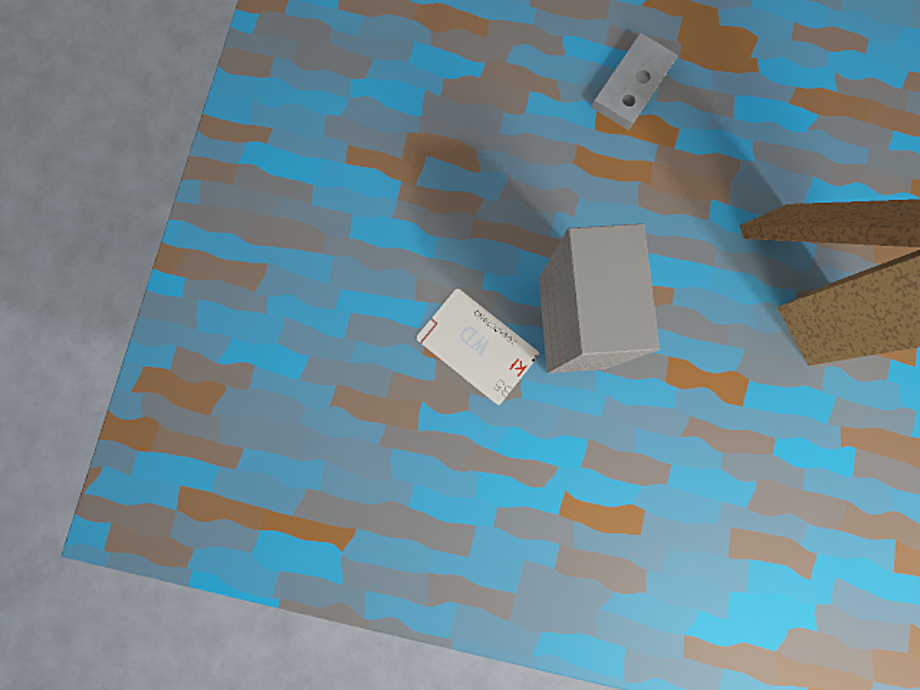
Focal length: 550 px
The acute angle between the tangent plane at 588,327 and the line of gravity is 90 deg.
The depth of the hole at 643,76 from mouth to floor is 0.5cm.
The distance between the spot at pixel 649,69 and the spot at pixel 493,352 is 27.5cm.
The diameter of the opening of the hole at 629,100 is 1.1cm.
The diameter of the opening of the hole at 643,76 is 1.2cm.
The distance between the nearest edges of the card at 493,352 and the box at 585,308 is 0.5cm.
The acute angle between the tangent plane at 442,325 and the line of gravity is 90 deg.
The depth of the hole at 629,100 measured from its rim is 1.0cm.
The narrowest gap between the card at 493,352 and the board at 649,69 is 19.7cm.
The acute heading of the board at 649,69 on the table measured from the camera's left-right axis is 56 deg.
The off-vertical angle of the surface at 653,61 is 90 deg.
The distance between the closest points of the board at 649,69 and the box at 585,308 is 13.1cm.
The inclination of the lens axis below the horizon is 82 deg.
